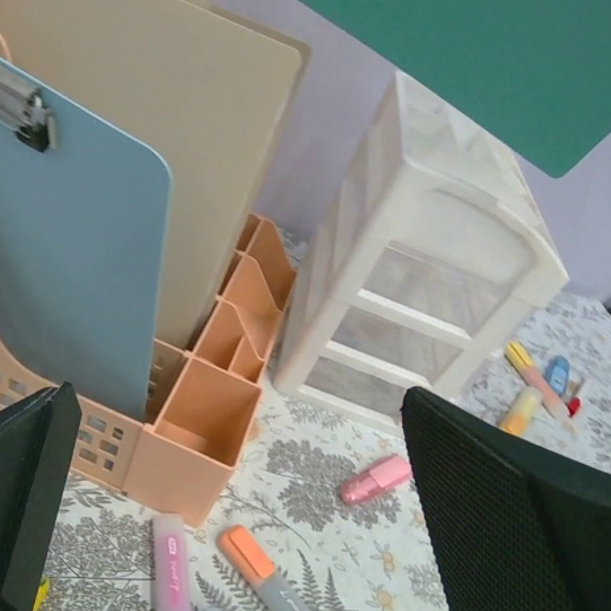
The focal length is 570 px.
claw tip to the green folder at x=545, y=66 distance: 30.9 centimeters.
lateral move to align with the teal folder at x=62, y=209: 8.7 centimeters to the left.
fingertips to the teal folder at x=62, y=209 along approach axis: 13.8 centimeters.
